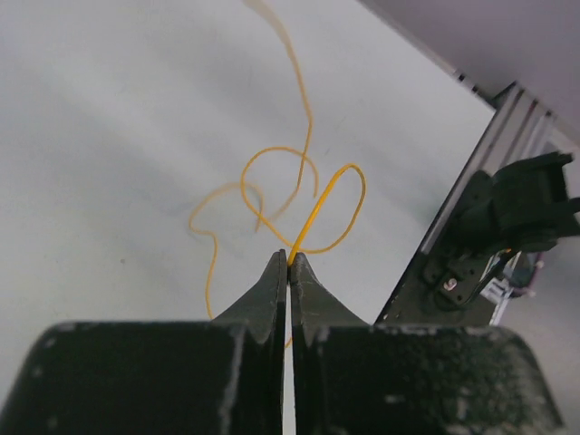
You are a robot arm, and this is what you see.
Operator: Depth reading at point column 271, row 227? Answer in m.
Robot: I'd estimate 0.399 metres.
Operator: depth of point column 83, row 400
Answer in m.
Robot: Point column 83, row 400 sits about 0.031 metres away.
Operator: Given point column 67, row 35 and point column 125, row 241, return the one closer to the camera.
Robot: Point column 125, row 241, by the look of it.
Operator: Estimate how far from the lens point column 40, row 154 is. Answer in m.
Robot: I'd say 0.358 metres.
